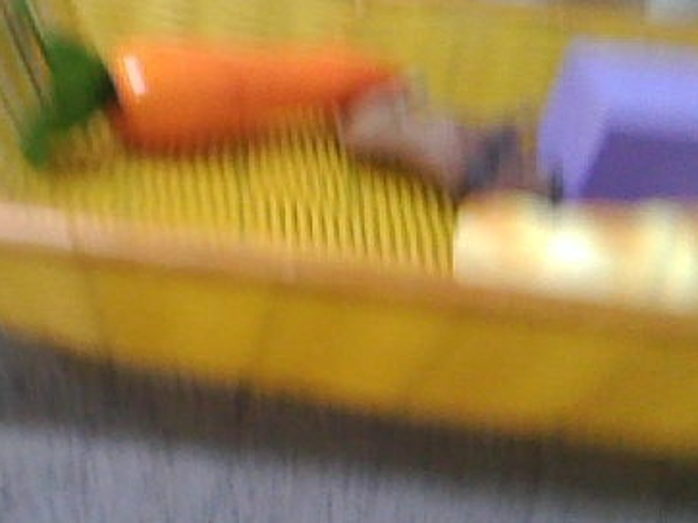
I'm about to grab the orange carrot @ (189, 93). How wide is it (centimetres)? 3.5 centimeters, roughly.
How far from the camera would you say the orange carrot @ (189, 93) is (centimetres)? 36.6 centimeters from the camera.
